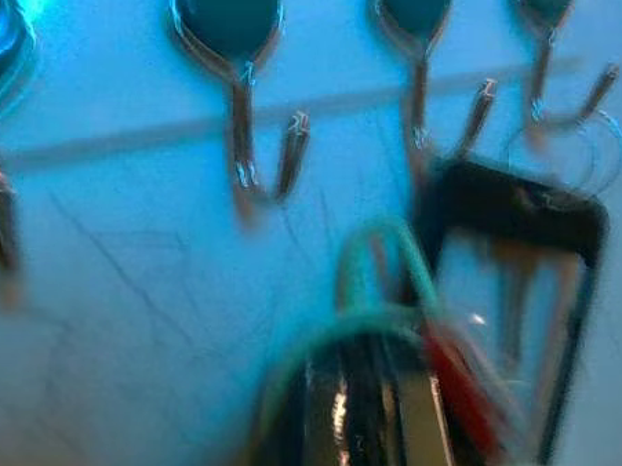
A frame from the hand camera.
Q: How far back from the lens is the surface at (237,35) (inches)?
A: 3.7 in
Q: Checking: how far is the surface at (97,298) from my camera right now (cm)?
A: 8.7 cm
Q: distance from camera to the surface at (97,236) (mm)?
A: 86 mm
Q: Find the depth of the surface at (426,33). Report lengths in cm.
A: 11.7 cm
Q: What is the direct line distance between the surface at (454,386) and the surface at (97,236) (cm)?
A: 5.8 cm
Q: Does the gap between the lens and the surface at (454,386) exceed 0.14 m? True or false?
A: False
